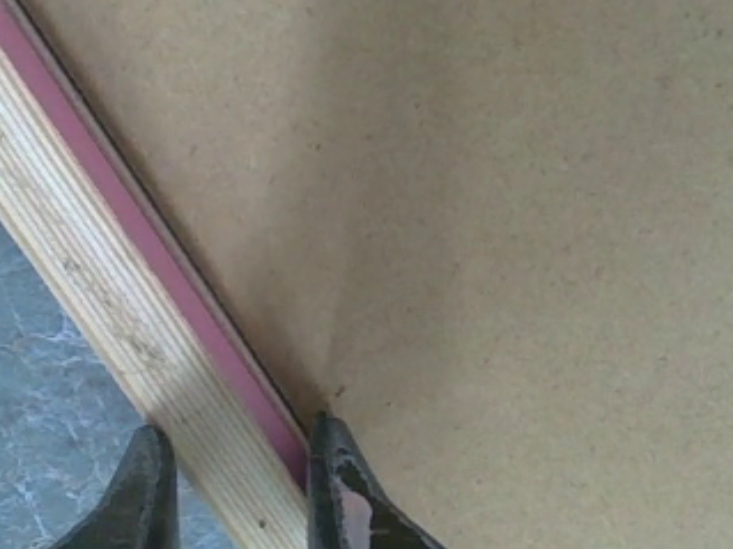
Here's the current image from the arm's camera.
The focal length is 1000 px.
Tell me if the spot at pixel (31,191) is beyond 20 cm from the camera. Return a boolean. false
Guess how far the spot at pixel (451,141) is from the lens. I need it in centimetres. ~14.0 cm
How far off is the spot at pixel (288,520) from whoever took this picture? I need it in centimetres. ~16.3 cm
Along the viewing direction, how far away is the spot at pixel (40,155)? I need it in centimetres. ~13.5 cm
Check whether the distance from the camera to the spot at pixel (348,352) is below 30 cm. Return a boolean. true
